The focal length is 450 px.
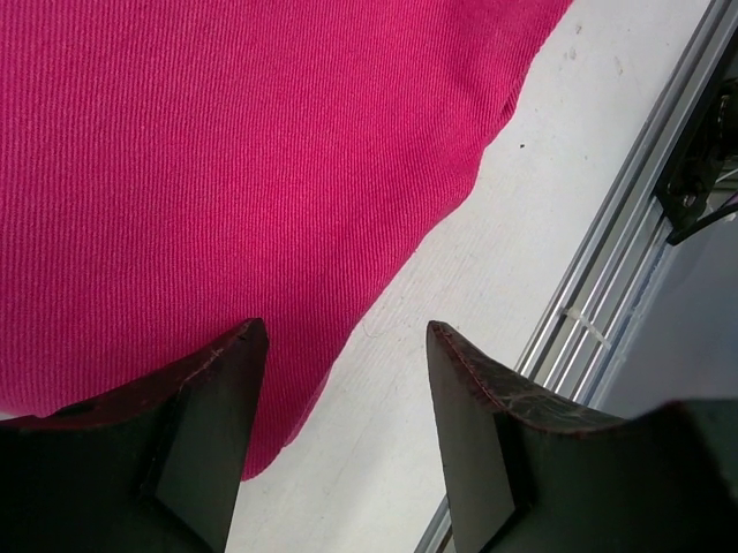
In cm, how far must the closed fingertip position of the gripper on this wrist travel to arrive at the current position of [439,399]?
4.1

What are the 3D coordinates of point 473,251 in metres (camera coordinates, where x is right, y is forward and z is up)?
(0.067, 0.271, 0.017)

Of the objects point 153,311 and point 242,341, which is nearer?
point 242,341

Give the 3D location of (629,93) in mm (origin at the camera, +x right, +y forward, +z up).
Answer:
(196, 327, 137)

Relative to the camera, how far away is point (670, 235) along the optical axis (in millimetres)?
389

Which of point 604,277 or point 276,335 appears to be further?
point 604,277

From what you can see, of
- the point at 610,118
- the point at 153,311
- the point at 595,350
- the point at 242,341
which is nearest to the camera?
the point at 242,341

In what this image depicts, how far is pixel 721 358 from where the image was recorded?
52.5 centimetres

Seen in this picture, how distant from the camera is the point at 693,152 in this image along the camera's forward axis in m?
0.385

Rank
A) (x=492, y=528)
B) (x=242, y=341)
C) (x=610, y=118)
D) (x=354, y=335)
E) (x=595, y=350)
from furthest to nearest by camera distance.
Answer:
1. (x=595, y=350)
2. (x=610, y=118)
3. (x=354, y=335)
4. (x=242, y=341)
5. (x=492, y=528)

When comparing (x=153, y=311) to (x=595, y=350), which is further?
(x=595, y=350)

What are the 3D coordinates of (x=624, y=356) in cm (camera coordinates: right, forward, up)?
(23.5, 39.9, -6.7)

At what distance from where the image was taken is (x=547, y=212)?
11.88 inches

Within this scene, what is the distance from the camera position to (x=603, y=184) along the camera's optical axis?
331mm

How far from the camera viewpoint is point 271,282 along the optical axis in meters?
0.155

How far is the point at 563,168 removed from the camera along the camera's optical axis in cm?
30.2

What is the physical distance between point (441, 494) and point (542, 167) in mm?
225

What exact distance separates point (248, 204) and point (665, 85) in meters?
0.366

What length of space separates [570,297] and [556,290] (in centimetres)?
2.0

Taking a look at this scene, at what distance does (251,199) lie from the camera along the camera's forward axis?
0.148 m

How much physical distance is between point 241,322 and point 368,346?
111mm

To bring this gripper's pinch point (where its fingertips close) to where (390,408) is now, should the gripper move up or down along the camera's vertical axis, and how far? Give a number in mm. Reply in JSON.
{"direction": "down", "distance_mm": 56}

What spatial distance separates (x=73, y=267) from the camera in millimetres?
131

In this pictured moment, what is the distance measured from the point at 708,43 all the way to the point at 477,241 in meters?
0.296

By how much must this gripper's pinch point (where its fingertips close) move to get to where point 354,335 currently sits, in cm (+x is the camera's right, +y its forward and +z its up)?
(0.2, 8.6, -1.2)

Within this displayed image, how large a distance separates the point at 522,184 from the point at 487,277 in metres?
0.062

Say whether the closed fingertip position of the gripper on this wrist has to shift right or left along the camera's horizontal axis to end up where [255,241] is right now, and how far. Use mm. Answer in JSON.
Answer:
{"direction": "left", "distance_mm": 30}
